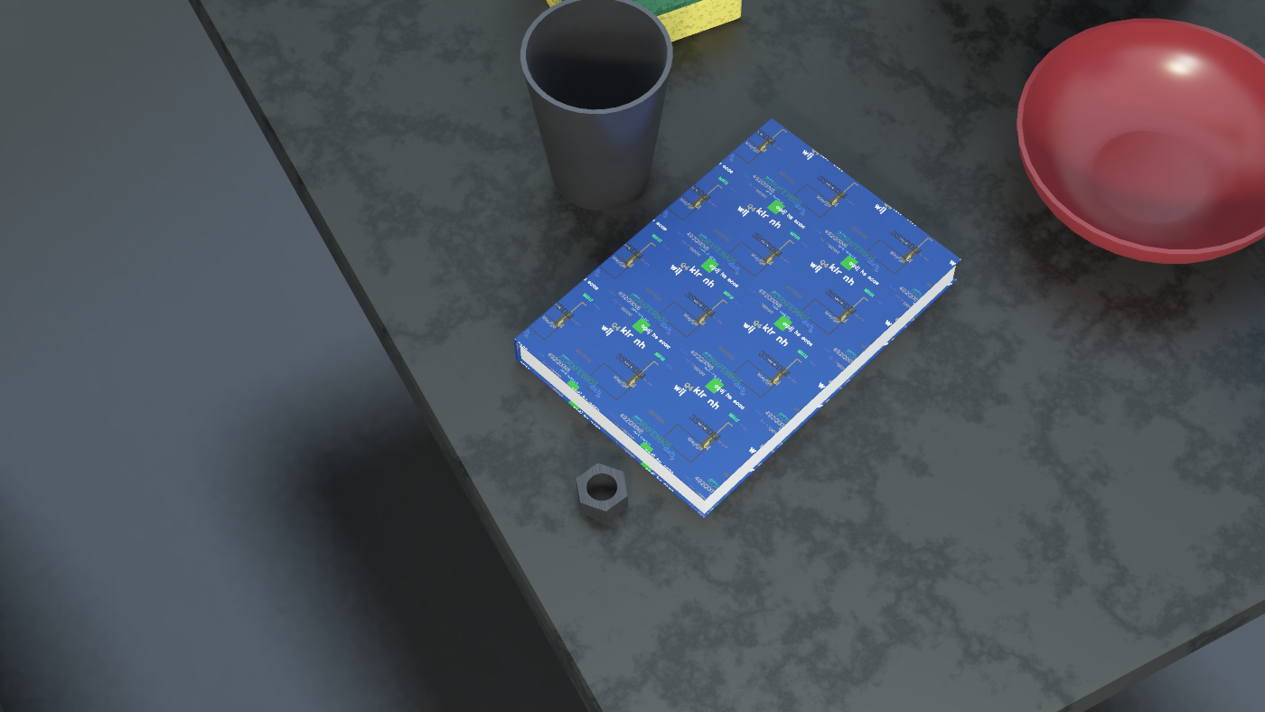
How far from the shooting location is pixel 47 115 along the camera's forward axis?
227.8cm

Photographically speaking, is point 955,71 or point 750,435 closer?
point 750,435

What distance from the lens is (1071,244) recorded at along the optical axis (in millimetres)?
1255

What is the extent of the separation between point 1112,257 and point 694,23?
29.1 centimetres

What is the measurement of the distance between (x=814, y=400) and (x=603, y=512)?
13.4cm

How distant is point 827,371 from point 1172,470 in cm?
19.4

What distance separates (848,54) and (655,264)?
20.7cm

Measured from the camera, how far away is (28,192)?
2.227 meters

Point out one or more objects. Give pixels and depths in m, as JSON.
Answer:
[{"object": "bowl", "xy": [1149, 139], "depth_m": 1.288}, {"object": "book", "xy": [736, 314], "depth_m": 1.206}]

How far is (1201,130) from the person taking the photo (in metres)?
1.289

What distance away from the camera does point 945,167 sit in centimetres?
128.4

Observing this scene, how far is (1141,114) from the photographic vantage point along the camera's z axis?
1.297 meters

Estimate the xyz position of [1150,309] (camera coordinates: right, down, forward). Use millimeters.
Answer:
(294, -26, 1231)

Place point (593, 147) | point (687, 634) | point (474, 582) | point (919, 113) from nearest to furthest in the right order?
1. point (687, 634)
2. point (593, 147)
3. point (919, 113)
4. point (474, 582)

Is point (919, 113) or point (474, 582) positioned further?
point (474, 582)

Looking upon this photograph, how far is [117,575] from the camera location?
2002 millimetres

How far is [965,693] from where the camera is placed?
3.649ft

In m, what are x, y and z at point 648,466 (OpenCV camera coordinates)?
(0.009, 0.060, 1.181)
